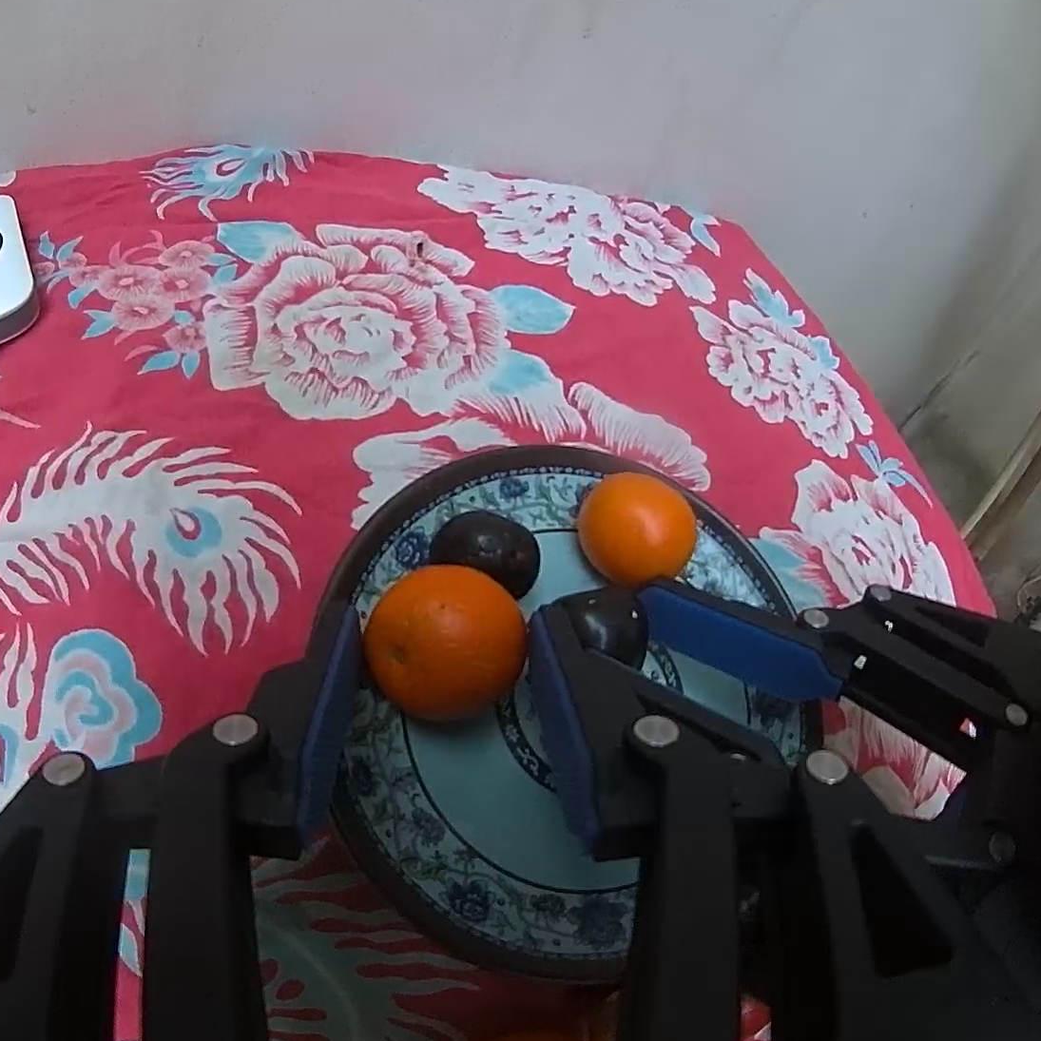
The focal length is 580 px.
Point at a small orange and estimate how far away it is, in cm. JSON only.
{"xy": [445, 637], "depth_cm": 11.1}
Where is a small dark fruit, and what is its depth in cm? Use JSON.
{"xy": [488, 543], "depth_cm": 13.8}
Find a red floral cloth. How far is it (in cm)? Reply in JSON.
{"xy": [65, 543], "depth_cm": 13.1}
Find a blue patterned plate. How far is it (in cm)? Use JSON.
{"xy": [451, 818], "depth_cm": 11.5}
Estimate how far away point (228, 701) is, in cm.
12.3
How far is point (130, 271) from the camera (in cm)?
19.4
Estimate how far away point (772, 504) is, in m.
0.206
